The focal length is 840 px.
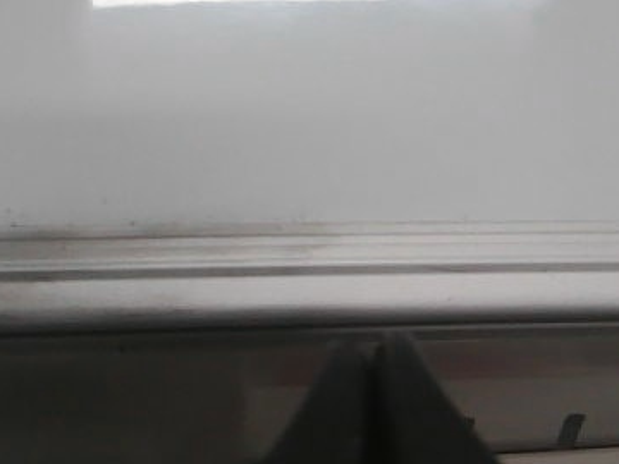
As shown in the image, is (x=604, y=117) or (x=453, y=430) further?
(x=604, y=117)

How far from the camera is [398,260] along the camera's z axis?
0.191 m

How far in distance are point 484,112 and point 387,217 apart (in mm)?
36

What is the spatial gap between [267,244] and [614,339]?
9.8cm

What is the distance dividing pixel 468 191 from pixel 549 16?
0.052 metres

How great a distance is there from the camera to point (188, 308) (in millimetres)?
196

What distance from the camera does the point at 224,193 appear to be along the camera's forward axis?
7.75 inches

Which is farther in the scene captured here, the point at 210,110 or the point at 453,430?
the point at 210,110

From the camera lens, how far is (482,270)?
0.197 m

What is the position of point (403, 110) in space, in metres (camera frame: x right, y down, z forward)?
(0.023, -0.029, 0.202)

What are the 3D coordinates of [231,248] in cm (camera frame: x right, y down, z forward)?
(-1.7, 0.4, 19.1)

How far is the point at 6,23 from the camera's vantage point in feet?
0.649

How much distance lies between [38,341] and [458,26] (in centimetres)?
12.7

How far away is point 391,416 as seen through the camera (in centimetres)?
9.2

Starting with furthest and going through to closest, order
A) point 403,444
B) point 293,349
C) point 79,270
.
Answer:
1. point 293,349
2. point 79,270
3. point 403,444

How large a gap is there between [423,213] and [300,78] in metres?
0.044

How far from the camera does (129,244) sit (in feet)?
0.626

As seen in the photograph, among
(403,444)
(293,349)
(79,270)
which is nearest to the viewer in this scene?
(403,444)

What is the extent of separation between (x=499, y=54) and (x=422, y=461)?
0.145 meters

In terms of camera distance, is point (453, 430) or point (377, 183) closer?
point (453, 430)

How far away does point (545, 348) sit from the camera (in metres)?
0.222

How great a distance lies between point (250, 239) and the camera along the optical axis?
0.628ft

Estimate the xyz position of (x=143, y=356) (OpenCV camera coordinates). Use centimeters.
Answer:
(-4.1, 3.1, 21.8)
